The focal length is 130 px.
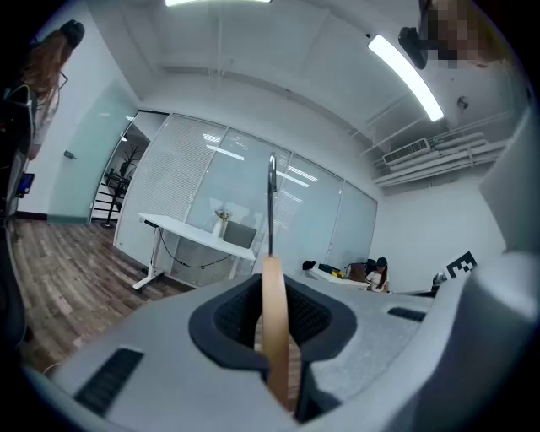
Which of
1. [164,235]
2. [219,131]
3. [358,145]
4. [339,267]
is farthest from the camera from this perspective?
[358,145]

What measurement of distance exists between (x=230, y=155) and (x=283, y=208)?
3.624ft

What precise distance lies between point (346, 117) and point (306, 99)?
0.876 metres

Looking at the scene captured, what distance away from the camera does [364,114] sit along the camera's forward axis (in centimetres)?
169.2

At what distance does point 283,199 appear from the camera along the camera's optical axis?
6.185 ft

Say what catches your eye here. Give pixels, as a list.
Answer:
- thin hook [272, 198]

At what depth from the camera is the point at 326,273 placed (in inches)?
60.85

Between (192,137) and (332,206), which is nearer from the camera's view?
(192,137)

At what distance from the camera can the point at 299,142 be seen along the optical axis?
80.78 inches

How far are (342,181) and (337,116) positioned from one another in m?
1.506

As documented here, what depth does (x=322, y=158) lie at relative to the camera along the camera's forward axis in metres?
2.147

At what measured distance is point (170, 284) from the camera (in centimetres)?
125.0

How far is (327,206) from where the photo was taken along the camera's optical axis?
6.828 feet

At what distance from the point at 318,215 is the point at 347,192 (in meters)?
0.849

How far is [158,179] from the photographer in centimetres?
143.8

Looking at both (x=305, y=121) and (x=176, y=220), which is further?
(x=305, y=121)

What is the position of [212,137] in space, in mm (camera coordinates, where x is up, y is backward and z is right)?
(1171, -1682, -885)

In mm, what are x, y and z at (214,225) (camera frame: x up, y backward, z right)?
(-161, -1607, -734)
